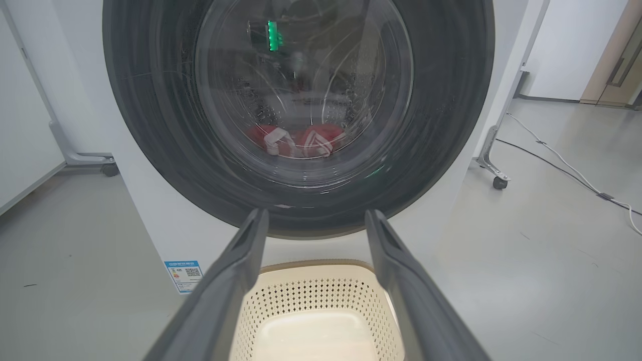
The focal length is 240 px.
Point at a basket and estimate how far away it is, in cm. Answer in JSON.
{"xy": [316, 263], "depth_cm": 49.4}
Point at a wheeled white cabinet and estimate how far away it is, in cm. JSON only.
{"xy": [108, 168], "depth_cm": 96.8}
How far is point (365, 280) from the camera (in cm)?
49.2
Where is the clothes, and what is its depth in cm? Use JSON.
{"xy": [301, 140], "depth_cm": 47.1}
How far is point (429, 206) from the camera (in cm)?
47.0
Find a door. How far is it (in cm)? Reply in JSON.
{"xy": [151, 126], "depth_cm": 29.8}
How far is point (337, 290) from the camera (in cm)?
52.2
